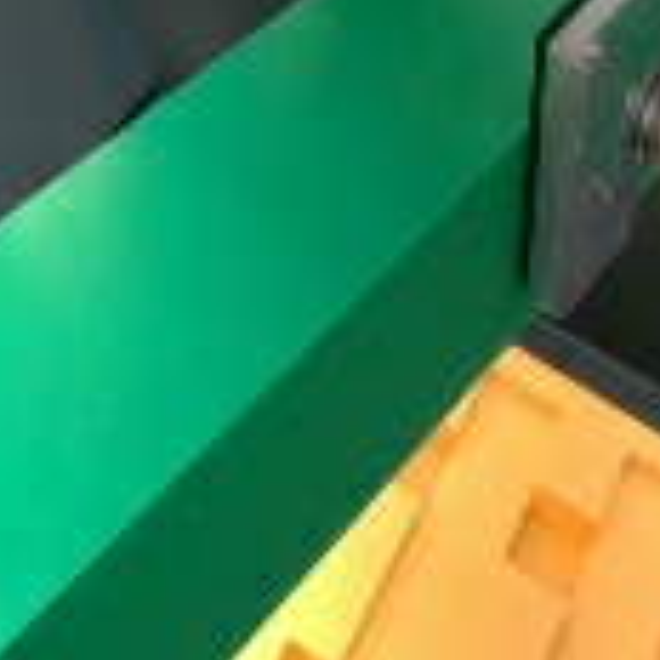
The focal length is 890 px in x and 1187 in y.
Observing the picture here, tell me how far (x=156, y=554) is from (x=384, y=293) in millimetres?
33

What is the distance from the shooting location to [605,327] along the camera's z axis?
0.481 metres

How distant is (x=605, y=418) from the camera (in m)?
0.409

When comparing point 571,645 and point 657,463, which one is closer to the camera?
point 571,645

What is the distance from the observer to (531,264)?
0.125 metres

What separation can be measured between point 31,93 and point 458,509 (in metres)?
0.337

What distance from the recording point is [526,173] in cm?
11.7

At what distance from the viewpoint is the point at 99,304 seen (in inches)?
4.04

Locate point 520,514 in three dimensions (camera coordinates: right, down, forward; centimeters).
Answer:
(8.8, 6.4, 40.1)

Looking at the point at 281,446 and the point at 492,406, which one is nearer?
the point at 281,446

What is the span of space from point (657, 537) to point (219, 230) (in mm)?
334

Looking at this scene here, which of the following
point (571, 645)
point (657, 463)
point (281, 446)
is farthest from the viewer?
point (657, 463)

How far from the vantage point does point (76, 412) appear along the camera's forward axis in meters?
0.094

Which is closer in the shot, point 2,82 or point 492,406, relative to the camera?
point 492,406

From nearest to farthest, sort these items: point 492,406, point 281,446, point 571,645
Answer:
point 281,446 → point 571,645 → point 492,406

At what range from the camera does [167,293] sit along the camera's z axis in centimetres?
10.3

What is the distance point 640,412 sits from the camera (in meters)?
0.470

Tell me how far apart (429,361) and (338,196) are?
0.071ft

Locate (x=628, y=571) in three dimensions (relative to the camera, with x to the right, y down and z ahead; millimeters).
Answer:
(133, 81, 383)

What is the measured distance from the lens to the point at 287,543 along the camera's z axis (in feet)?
0.361

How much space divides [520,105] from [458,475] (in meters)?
0.308

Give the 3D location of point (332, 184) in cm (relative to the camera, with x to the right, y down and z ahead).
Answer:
(0.1, -1.3, 11.0)
